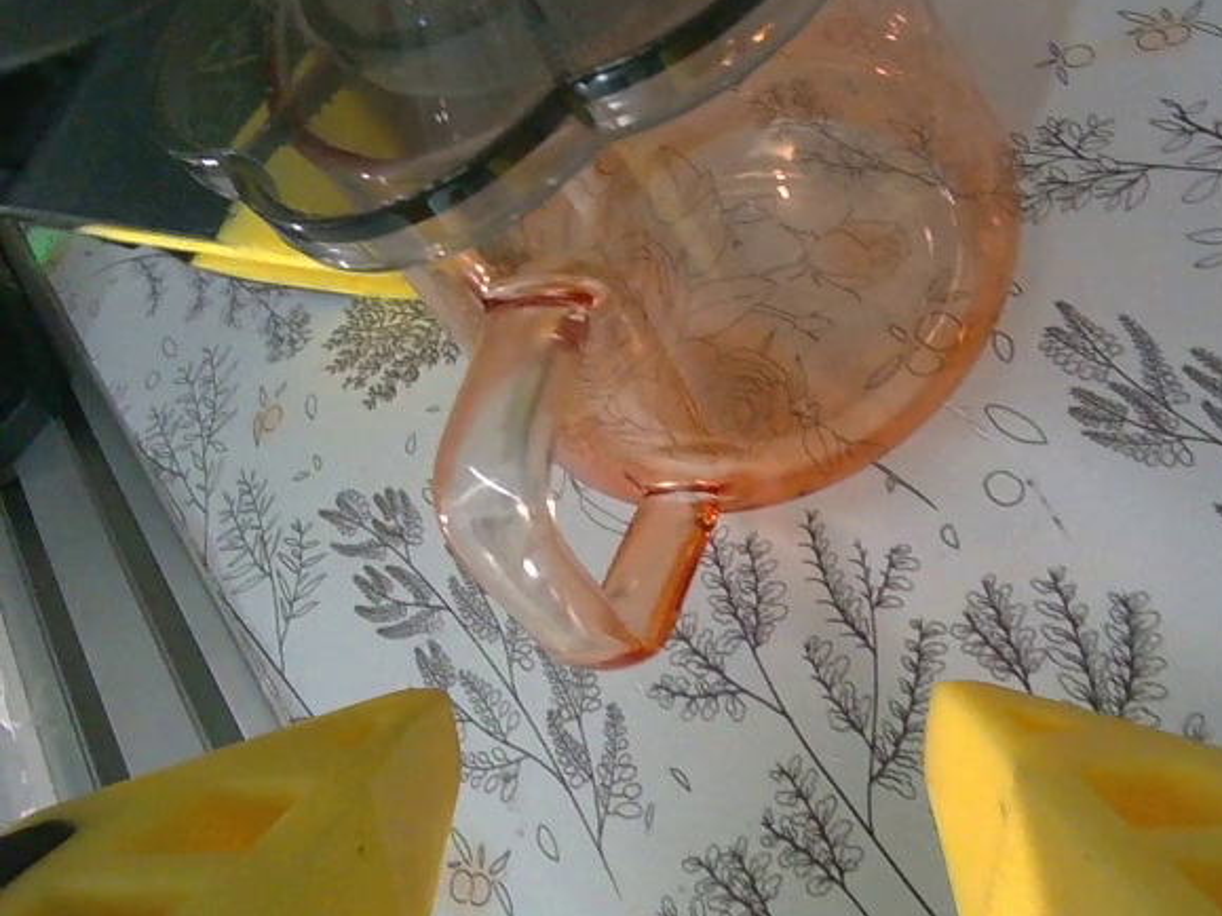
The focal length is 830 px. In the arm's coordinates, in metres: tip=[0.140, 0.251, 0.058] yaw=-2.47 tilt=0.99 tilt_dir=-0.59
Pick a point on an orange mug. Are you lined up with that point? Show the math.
Orange mug: pixel (845, 264)
Going straight down, the gripper lands at: (811, 757)
Error right in the image ≈ 0.017 m
Error up in the image ≈ 0.090 m
Image right, in the arm's axes = (cos(yaw), sin(yaw)) = (cos(-2.47), sin(-2.47)) = (-0.783, -0.622)
Image up, in the arm's axes = (-sin(yaw), cos(yaw)) = (0.622, -0.783)
Move = error right × image right + error up × image up = 0.017 × (-0.783, -0.622) + 0.090 × (0.622, -0.783) = (0.043, -0.081) m
Goal = tip + move = (0.140, 0.251) + (0.043, -0.081) = (0.183, 0.170) m
Distance to move = √(0.043² + (-0.081)²) = 0.092 m
Lined up (within 0.02 m)? 0.092 ≥ 0.02, so no
